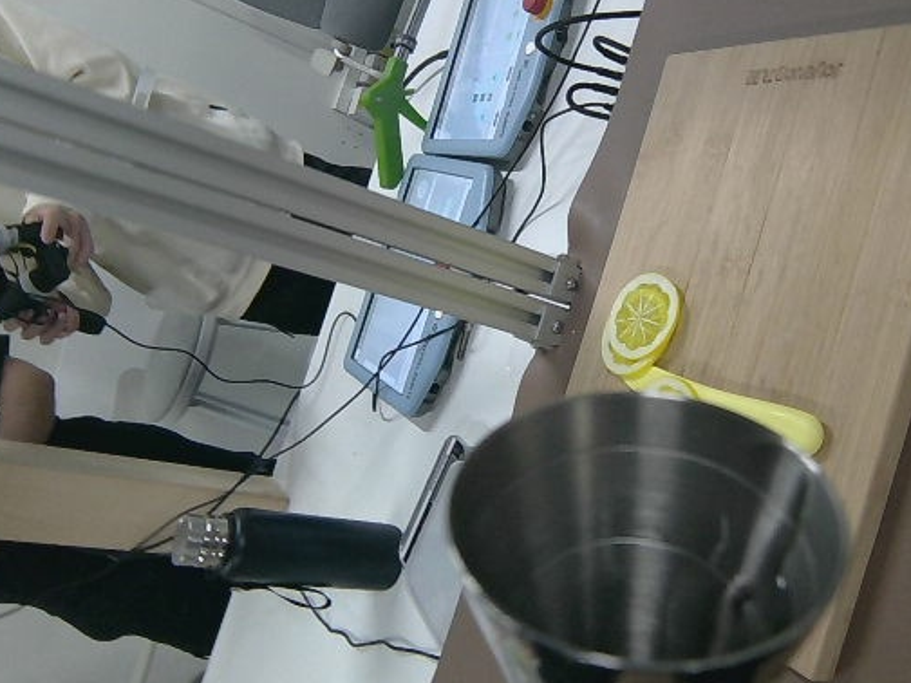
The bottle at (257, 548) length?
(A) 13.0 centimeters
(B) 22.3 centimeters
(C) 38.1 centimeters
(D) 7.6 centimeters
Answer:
(B) 22.3 centimeters
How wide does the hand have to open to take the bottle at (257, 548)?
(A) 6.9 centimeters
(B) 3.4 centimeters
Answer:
(A) 6.9 centimeters
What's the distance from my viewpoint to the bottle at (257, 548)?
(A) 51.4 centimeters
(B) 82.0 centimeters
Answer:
(B) 82.0 centimeters
